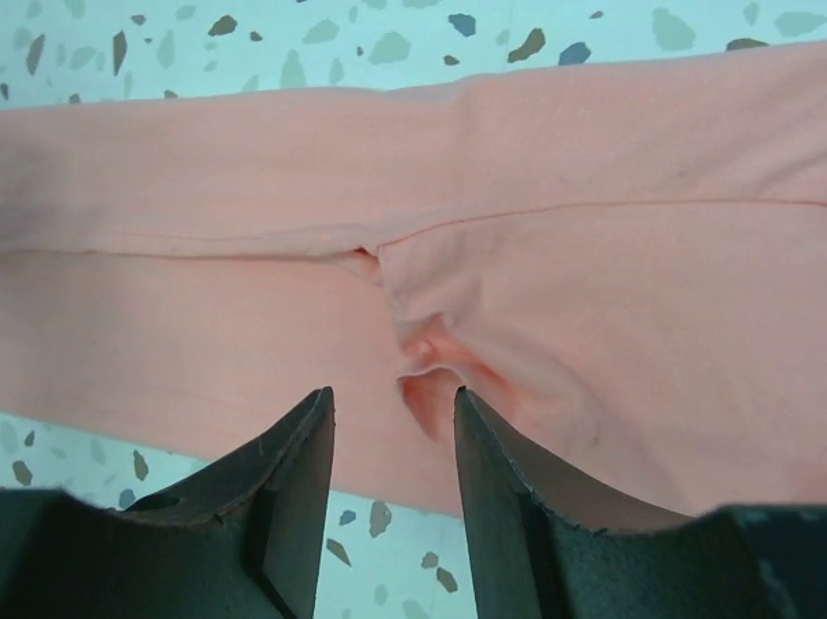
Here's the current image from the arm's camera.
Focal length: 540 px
Query: The pink cloth @ (586, 244) on the left side of the tool? Return a boolean.
Result: False
Query: Question for the scene: gripper goes 2 inches ahead in its facing direction — is the pink cloth @ (586, 244) still beyond it? Return a boolean.
Result: True
